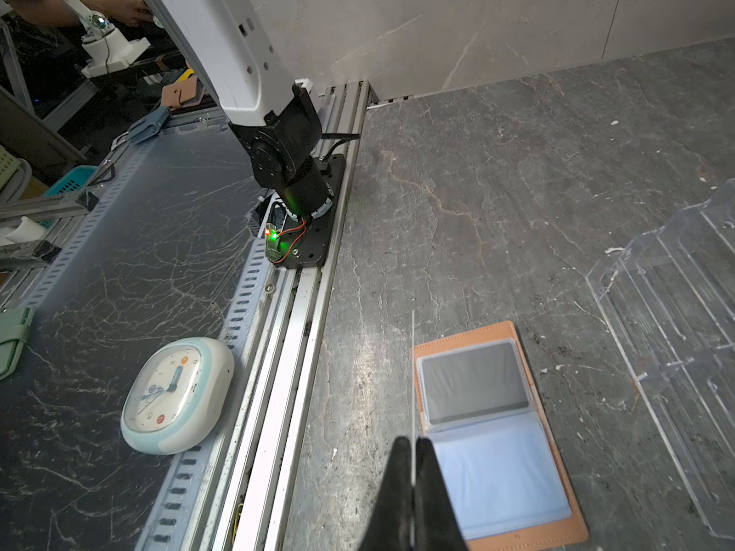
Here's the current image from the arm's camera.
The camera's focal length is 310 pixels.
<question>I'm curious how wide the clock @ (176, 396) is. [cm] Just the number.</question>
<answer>9.3</answer>
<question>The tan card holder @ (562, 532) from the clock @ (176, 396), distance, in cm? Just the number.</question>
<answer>34.8</answer>
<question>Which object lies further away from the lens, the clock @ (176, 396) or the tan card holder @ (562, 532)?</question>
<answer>clock</answer>
